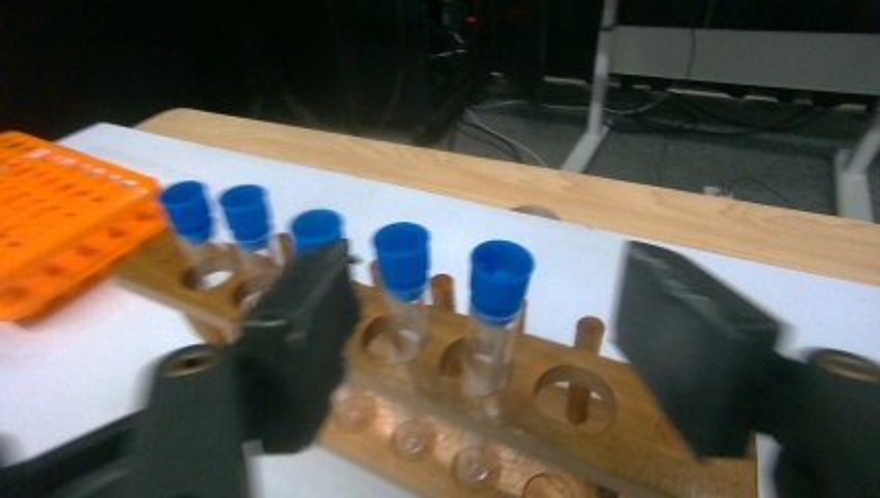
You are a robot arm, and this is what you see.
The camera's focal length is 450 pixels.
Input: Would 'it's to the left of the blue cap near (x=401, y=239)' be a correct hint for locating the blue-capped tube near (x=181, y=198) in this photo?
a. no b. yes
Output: b
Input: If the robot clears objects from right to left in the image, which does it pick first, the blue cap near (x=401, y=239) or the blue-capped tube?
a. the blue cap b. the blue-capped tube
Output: a
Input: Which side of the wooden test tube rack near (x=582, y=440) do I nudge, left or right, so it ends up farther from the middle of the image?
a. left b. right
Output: a
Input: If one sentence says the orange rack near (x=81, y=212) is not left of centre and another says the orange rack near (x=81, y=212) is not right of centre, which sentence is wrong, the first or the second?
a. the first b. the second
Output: a
